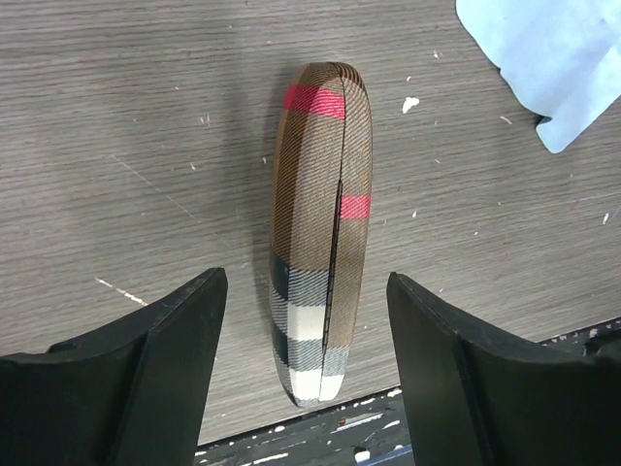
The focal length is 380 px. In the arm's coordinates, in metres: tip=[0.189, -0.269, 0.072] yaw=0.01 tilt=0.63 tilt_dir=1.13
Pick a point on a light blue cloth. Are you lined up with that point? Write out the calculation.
Light blue cloth: pixel (555, 49)
Going straight down, the gripper lands at: (303, 275)
Gap right in the picture ~ 0.164 m
Gap up in the picture ~ 0.097 m
Picture right, in the arm's axes = (cos(yaw), sin(yaw)) = (cos(0.01), sin(0.01)) = (1.000, 0.010)
Picture up, in the arm's axes = (-sin(yaw), cos(yaw)) = (-0.010, 1.000)
Move = gap right * picture right + gap up * picture up = 0.164 * (1.000, 0.010) + 0.097 * (-0.010, 1.000) = (0.163, 0.099) m
Target = tip + move = (0.189, -0.269) + (0.163, 0.099) = (0.352, -0.170) m
Distance to move = sqrt(0.163**2 + 0.099**2) = 0.191 m
Lined up (within 0.02 m)? 0.191 >= 0.02, so no
